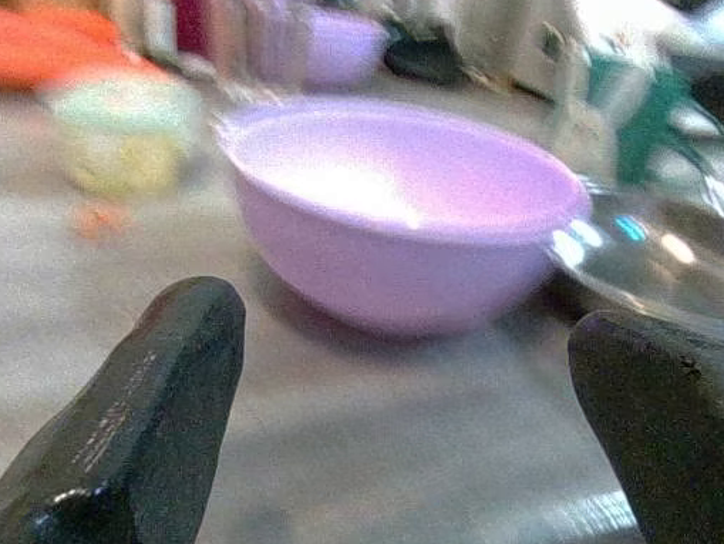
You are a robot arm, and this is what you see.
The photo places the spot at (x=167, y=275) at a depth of twenty-five centimetres.
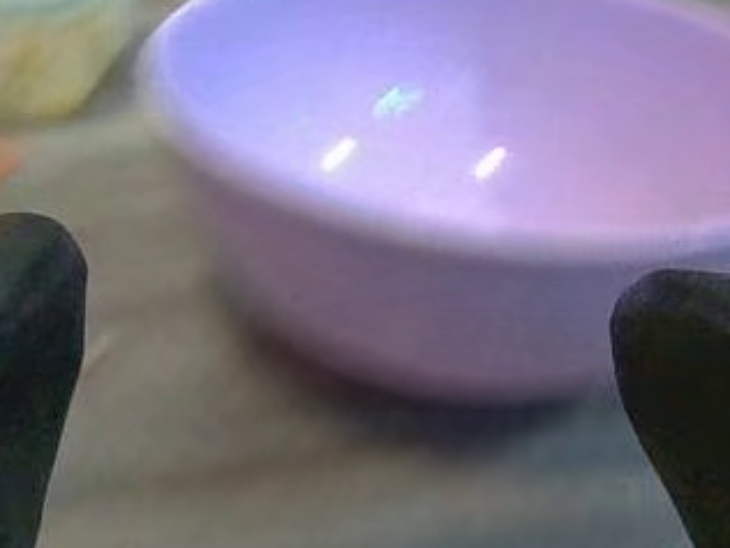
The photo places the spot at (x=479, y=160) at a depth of twenty-five centimetres.
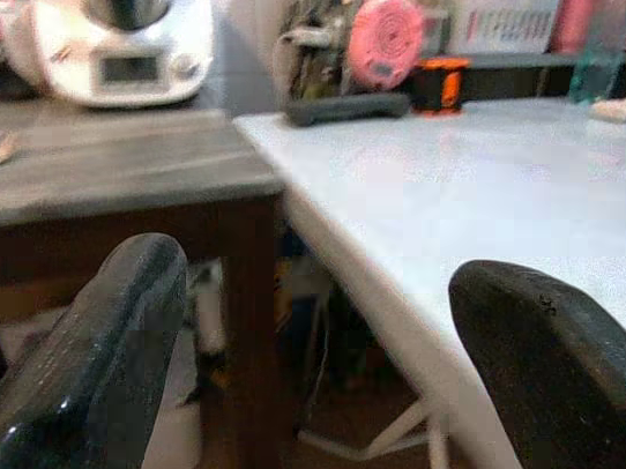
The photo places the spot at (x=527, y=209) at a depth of forty-one centimetres.
